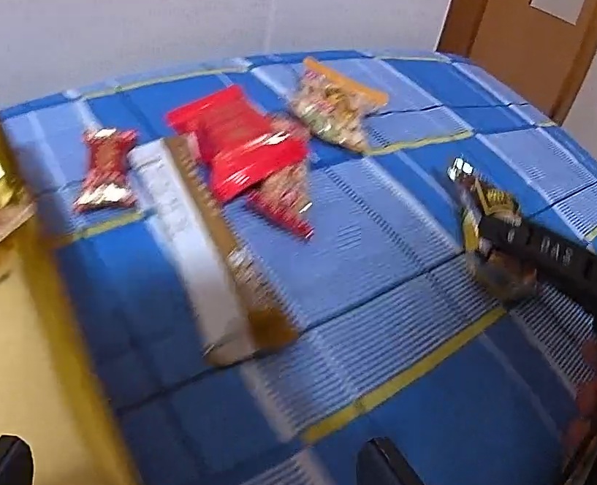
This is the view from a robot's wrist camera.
Between the surface at <166, 417> and the small red sweet seen at <106, 169>, the greater distance from the camera belongs to the small red sweet seen at <106, 169>.
The small red sweet seen at <106, 169> and the long white-and-brown box seen at <206, 242> are 83 millimeters apart.
The distance separating the surface at <383, 142> and the surface at <475, 361> is roughly 206 millimeters.
Between the long white-and-brown box seen at <206, 242> and the surface at <383, 142>, the one that lies farther from the camera is the surface at <383, 142>.
Straight-line distance, the surface at <335, 386> to the surface at <258, 28>: 428 millimeters.
Measured point to point, the surface at <213, 277> and the surface at <219, 195> are 59 millimeters apart.
Judging by eye, the surface at <475, 361> is 238 millimeters from the camera.
